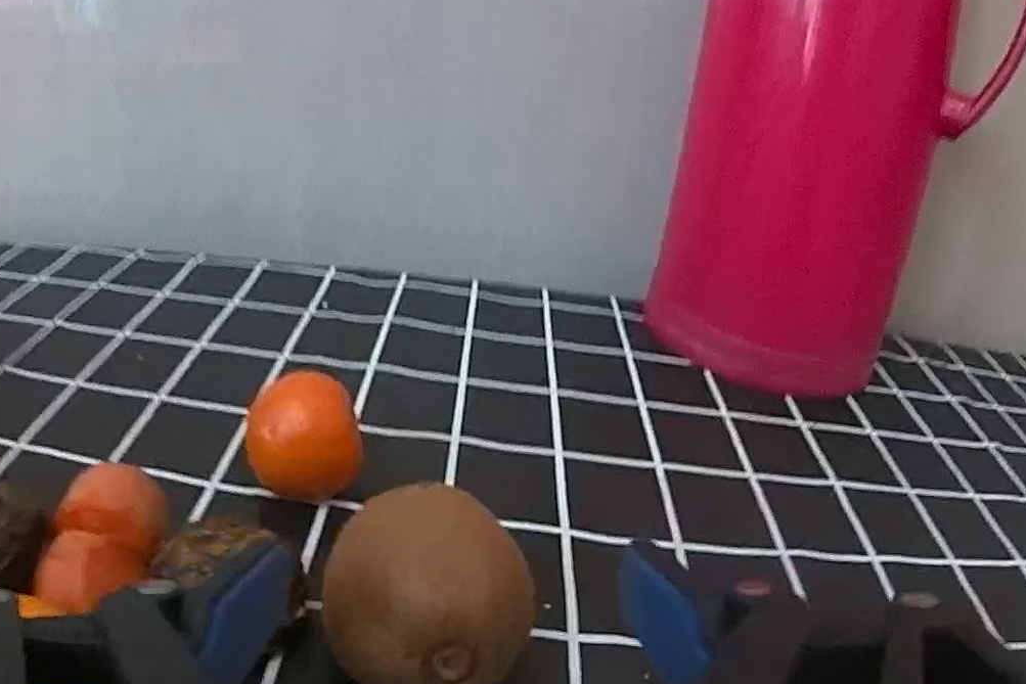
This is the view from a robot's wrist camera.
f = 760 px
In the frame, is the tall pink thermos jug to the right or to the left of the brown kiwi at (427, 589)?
right

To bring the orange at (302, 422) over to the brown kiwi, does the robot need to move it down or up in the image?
down

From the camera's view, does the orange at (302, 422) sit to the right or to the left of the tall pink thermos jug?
left

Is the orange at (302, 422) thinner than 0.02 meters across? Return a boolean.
false

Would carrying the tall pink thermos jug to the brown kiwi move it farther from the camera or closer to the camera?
closer

